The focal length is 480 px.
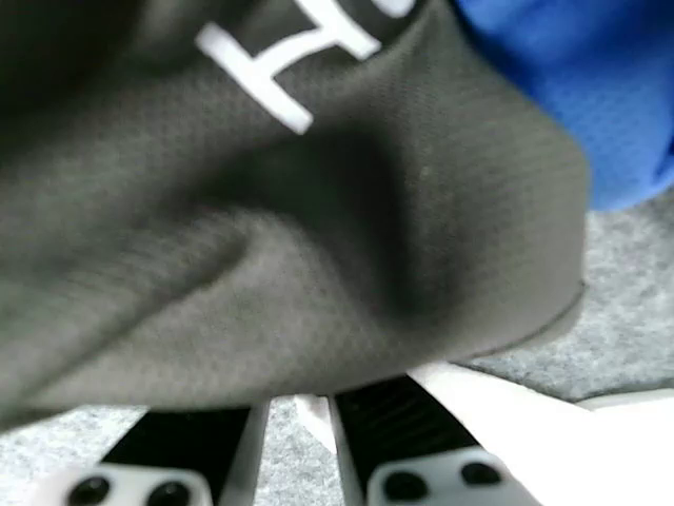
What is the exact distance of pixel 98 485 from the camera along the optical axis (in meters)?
0.072

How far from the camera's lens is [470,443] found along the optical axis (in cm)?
8.1

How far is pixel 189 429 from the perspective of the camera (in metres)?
0.086

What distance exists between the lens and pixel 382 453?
0.263 ft

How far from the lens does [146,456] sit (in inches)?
3.12

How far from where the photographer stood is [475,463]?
76 mm

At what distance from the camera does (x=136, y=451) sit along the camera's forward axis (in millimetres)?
80

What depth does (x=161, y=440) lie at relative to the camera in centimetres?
8.3

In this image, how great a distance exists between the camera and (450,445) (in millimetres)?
81

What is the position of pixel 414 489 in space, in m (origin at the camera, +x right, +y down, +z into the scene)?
(0.014, 0.037, 0.073)
